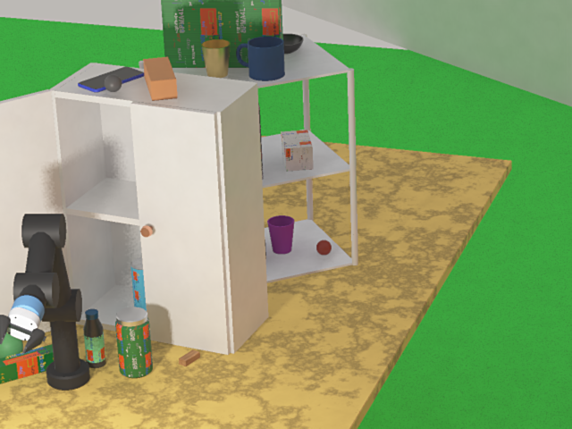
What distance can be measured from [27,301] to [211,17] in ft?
3.339

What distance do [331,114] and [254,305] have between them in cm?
372.1

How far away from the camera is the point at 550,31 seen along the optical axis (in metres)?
7.745

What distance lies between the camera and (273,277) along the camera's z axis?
14.469 feet

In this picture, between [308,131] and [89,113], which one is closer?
[89,113]

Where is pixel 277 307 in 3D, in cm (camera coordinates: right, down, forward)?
(-2.1, 22.5, 427.7)

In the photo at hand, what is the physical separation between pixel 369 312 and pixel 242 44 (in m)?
0.715

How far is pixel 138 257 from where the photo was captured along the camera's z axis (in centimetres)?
432.3

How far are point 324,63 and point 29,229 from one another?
962mm

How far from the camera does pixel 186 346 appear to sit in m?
4.104

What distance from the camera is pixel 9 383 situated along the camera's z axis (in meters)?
3.985

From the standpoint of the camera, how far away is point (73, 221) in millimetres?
4149

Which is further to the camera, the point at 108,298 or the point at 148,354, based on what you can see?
the point at 108,298

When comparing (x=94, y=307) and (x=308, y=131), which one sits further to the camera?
(x=308, y=131)

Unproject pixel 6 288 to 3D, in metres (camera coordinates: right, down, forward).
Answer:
(-0.651, 0.172, 4.095)

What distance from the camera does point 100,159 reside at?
422.6cm

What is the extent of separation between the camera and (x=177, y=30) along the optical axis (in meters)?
4.271
